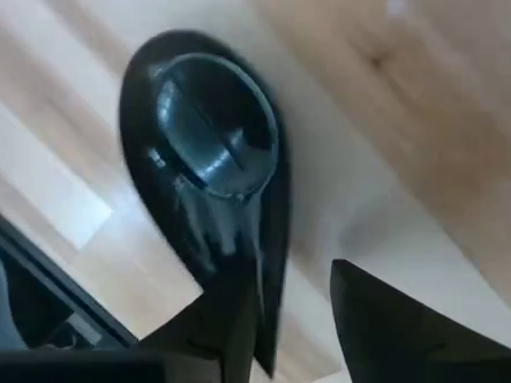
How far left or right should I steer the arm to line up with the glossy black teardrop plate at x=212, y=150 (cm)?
Approximately 2.3 centimeters to the left.

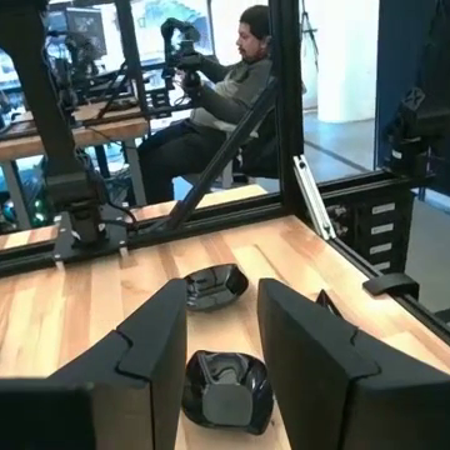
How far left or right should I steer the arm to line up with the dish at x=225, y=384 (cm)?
Approximately 2.4 centimeters to the right.

